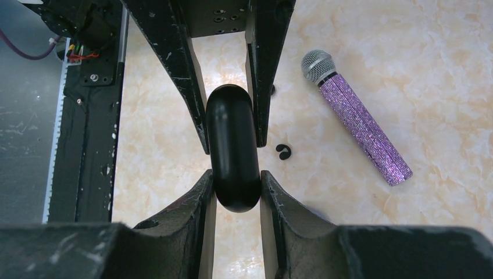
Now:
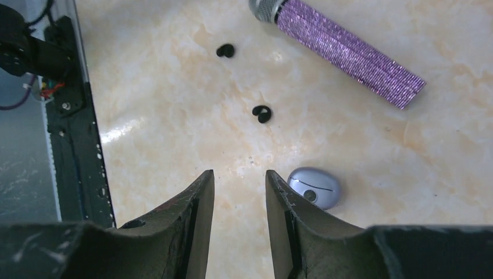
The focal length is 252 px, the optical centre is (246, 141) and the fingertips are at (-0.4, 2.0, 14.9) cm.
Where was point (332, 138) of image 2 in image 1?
[332, 189]
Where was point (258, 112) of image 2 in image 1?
[280, 149]
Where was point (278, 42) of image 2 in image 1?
[312, 99]
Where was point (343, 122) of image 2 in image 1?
[345, 180]
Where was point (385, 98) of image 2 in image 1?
[381, 173]
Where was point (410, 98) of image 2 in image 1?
[400, 180]
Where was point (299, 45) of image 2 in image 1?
[328, 108]
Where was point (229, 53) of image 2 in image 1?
[270, 91]
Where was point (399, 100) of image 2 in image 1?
[391, 178]
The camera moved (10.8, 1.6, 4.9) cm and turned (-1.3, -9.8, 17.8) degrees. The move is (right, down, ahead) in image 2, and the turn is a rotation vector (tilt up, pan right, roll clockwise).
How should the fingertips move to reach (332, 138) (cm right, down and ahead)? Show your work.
Match in image 1: (332, 189)
Lens distortion: small
Without the rotation = (332, 189) rotated by (1.3, 9.8, -17.8) degrees = (394, 149)
Disparity in x = 394 - 332 = 62 px
Pixels from centre = 394 - 246 = 148 px
Depth = (focal length · move right - pixels from centre · move ahead) / disparity = (252 · 10.8 - 148 · 4.9) / 62 = (2721.6 - 725.2) / 62 = 1996.4 / 62 = 32.2 cm
Right of the camera = (x - centre x) · depth / focal length = (332 - 246) · 32.2 / 252 = 11.0 cm
Down from the camera = (y - centre y) · depth / focal length = (138 - 141) · 32.2 / 252 = -0.4 cm
From the fingertips = (right, down, depth) - fingertips = (11.0, -0.4, 32.2) - (-0.4, 2.0, 14.9) = (11.4, -2.4, 17.3) cm
Between the fingers? no
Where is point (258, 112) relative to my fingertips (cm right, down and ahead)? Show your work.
Match in image 1: (280, 149)
Lens distortion: small
Without the rotation = (280, 149) rotated by (1.3, 9.8, -17.8) degrees = (325, 126)
Disparity in x = 325 - 258 = 67 px
Pixels from centre = 325 - 246 = 79 px
Depth = (focal length · move right - pixels from centre · move ahead) / disparity = (252 · 10.8 - 79 · 4.9) / 67 = (2721.6 - 387.1) / 67 = 2334.5 / 67 = 34.8 cm
Right of the camera = (x - centre x) · depth / focal length = (258 - 246) · 34.8 / 252 = 1.7 cm
Down from the camera = (y - centre y) · depth / focal length = (112 - 141) · 34.8 / 252 = -4.0 cm
From the fingertips = (right, down, depth) - fingertips = (1.7, -4.0, 34.8) - (-0.4, 2.0, 14.9) = (2.1, -6.0, 19.9) cm
Between the fingers? no
